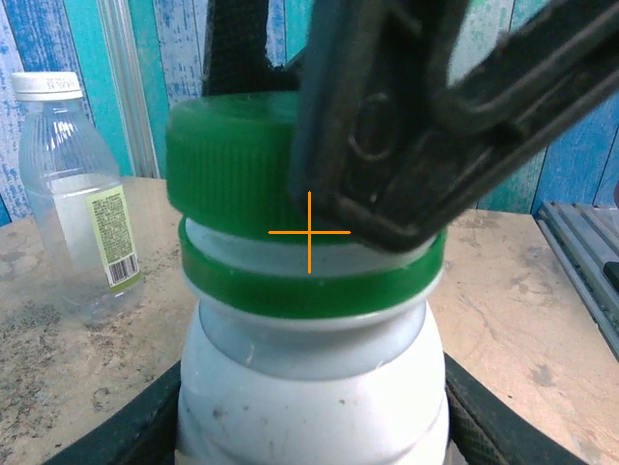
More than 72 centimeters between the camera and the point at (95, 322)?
No.
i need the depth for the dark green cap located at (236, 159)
Looks like 4.3 centimeters.
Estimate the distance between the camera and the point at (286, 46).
About 60.2 centimeters.
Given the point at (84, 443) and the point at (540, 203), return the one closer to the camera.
It's the point at (84, 443).
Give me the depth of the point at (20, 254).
That's 44.1 centimeters.
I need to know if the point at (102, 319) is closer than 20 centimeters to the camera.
No.
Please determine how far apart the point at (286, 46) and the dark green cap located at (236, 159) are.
Just about 63.0 centimeters.
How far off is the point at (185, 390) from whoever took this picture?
Maybe 6.7 centimeters.
